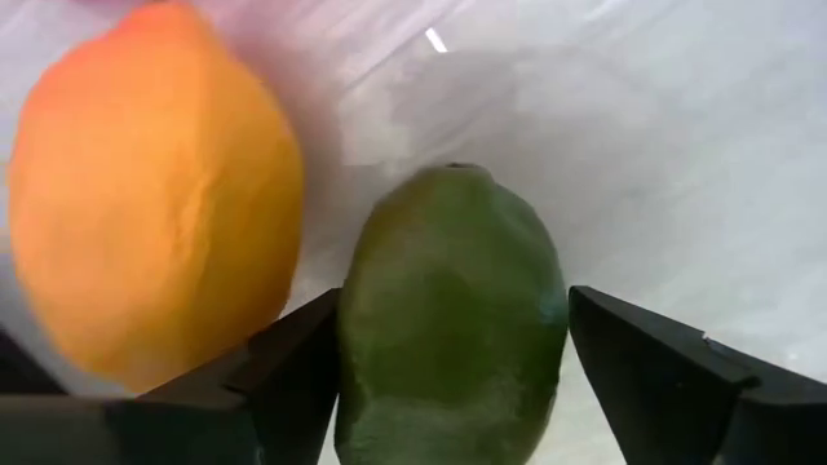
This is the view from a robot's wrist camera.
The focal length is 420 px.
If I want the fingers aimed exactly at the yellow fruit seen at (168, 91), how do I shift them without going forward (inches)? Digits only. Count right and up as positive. (-2.0, +2.1)
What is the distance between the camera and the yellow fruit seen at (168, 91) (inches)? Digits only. 2.7
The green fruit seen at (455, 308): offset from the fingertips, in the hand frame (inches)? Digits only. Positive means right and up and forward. (-0.1, +0.7, -1.2)
